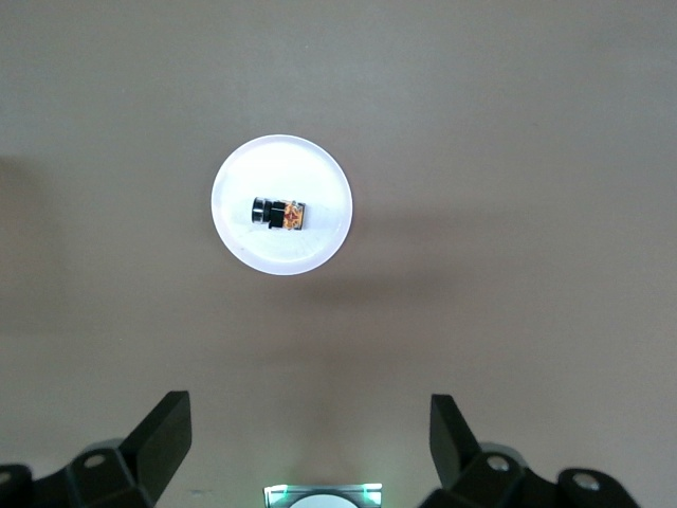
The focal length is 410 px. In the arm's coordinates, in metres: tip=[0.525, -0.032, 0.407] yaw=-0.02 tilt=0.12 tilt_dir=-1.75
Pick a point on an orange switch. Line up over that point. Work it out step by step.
Orange switch: pixel (278, 213)
Going straight down, the gripper lands at: (335, 230)
Offset right in the image ≈ -0.073 m
Offset up in the image ≈ 0.027 m
Image right, in the arm's axes = (cos(yaw), sin(yaw)) = (cos(-0.02), sin(-0.02)) = (1.000, -0.020)
Image up, in the arm's axes = (-sin(yaw), cos(yaw)) = (0.020, 1.000)
Move = offset right × image right + offset up × image up = -0.073 × (1.000, -0.020) + 0.027 × (0.020, 1.000) = (-0.072, 0.028) m
Target = tip + move = (0.525, -0.032) + (-0.072, 0.028) = (0.453, -0.004) m
Distance to move = √((-0.072)² + 0.028²) = 0.077 m
Lined up already (within 0.02 m)? 0.077 ≥ 0.02, so no
